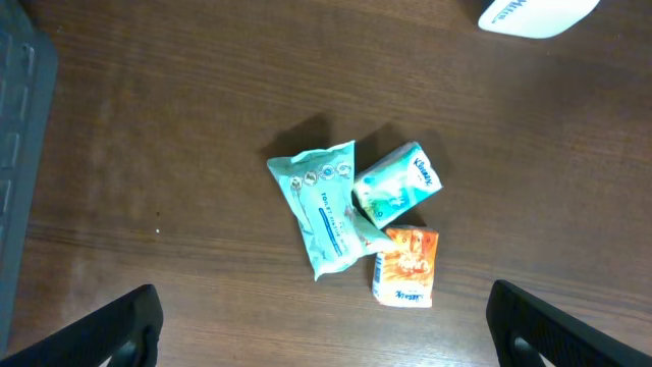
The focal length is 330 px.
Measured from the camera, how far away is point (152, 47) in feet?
0.998

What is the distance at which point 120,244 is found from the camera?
30.8cm

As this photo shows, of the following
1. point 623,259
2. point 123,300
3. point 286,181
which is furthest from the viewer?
point 623,259

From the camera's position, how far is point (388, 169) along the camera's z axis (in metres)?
0.302

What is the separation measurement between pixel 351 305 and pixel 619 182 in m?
0.328

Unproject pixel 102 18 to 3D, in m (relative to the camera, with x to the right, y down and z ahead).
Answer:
(-0.205, -0.151, 0.298)

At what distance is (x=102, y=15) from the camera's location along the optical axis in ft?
0.979

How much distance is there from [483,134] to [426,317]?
201 millimetres

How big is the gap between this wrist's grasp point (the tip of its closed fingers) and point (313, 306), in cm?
25.2

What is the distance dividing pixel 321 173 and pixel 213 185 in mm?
106

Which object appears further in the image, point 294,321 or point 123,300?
point 294,321

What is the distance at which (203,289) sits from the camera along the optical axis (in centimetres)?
31.8

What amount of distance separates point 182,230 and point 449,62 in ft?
1.028

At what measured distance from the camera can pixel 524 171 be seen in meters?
0.352

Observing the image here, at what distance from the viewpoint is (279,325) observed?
0.328 metres

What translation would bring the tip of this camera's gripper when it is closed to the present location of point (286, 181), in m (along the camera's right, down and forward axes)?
(-0.034, -0.036, 0.197)

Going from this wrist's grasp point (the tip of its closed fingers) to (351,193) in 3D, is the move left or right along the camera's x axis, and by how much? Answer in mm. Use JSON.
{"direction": "right", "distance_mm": 25}

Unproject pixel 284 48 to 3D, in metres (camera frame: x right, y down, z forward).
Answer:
(-0.041, -0.131, 0.318)

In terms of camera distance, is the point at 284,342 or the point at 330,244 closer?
the point at 330,244

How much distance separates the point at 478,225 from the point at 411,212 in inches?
2.98

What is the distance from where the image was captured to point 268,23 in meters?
0.315

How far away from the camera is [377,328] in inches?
13.39

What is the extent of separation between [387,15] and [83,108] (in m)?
0.302

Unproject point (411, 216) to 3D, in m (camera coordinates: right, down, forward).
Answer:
(0.086, 0.033, 0.339)

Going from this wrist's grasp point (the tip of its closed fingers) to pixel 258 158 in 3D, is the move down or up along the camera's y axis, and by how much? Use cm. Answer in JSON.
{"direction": "up", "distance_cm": 5.9}

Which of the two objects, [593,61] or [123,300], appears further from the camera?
[593,61]

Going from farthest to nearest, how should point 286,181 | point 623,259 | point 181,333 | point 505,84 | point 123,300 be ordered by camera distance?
point 623,259
point 505,84
point 181,333
point 286,181
point 123,300
